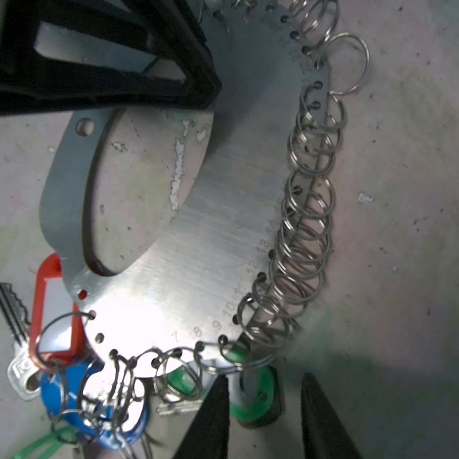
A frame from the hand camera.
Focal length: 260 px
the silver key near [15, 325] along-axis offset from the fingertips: 30 millimeters
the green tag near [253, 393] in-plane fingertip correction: Left: 2 millimeters, down: 13 millimeters
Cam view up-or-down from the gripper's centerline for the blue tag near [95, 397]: Down
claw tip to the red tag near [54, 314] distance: 96 millimeters
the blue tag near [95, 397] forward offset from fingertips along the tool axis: 9 millimeters
